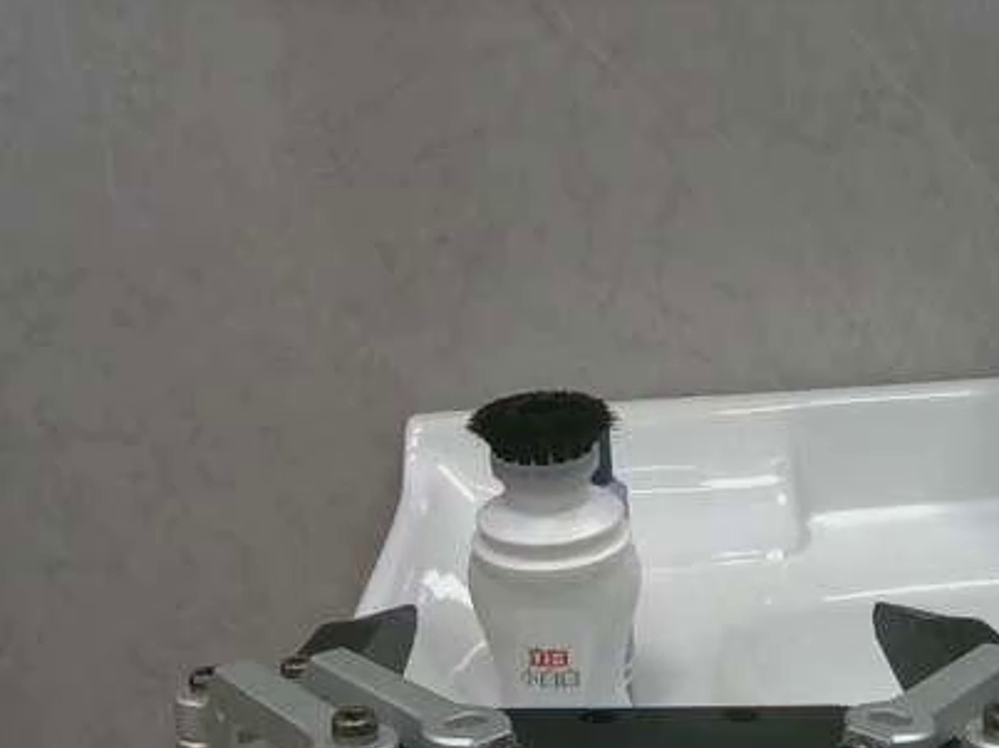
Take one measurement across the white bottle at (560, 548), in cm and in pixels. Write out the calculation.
Real size ≈ 4.1 cm
Opposite edges: (472, 548), (635, 548)
Size in pixels = 635 - 472 = 163 px
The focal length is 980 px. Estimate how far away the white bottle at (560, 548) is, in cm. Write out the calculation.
Depth = focal length × real size / size in pixels = 980 × 4.1 / 163 = 24.7 cm
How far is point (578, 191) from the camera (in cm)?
54.2
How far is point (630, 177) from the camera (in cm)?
54.3
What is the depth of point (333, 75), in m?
0.518
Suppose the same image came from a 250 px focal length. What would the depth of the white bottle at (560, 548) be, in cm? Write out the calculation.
Depth = focal length × real size / size in pixels = 250 × 4.1 / 163 = 6.3 cm
